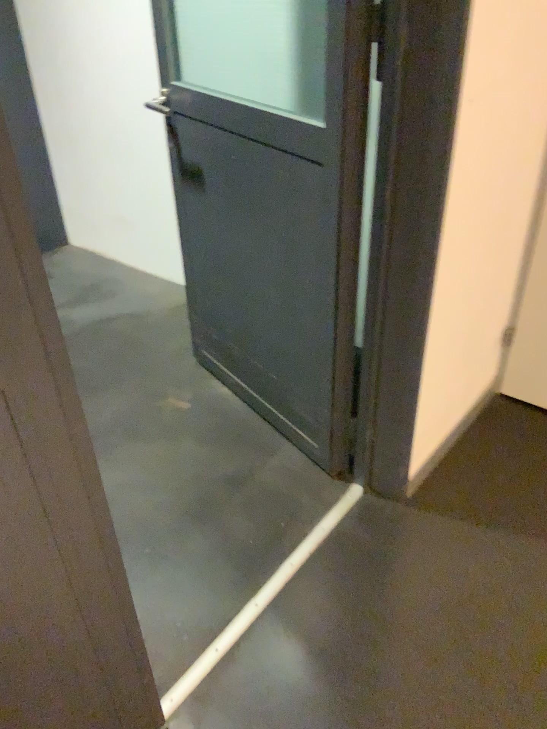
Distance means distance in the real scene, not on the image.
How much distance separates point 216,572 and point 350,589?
0.36 m

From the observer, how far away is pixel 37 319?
0.72 meters

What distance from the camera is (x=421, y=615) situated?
151 cm

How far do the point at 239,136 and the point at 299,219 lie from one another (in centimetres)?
30

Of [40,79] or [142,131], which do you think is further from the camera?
[40,79]

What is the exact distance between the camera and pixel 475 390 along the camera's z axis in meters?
2.10

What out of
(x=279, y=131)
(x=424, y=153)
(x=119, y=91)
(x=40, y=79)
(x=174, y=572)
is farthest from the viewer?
(x=40, y=79)

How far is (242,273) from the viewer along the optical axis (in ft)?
6.27

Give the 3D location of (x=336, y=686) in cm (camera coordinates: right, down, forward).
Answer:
(14, 74, 138)

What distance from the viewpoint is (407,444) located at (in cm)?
172

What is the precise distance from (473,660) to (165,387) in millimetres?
1398

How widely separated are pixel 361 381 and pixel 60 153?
2330 mm

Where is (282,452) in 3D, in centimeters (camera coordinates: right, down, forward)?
(3, 32, 201)

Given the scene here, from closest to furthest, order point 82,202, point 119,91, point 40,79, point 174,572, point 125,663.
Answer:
point 125,663 < point 174,572 < point 119,91 < point 40,79 < point 82,202

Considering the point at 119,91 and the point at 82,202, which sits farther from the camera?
the point at 82,202

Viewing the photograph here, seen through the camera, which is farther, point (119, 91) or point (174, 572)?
point (119, 91)

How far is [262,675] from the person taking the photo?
1.40 m

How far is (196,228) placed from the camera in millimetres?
2053

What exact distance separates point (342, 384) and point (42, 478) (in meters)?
1.01

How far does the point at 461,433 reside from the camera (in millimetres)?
2062

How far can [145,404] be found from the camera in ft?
7.40

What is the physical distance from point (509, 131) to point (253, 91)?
25.4 inches

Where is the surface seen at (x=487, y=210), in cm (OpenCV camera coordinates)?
(55, -37, 157)
